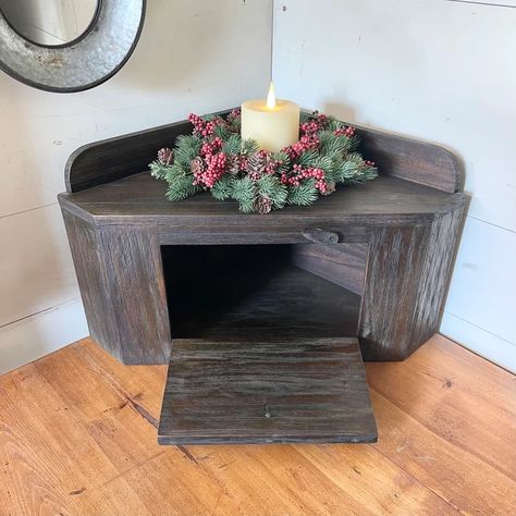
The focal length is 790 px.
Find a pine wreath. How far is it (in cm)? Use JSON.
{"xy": [260, 167], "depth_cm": 100.6}
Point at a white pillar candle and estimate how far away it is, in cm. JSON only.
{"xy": [270, 122], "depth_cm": 104.1}
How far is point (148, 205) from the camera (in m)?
1.02
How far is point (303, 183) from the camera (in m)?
1.03
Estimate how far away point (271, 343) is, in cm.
108.3
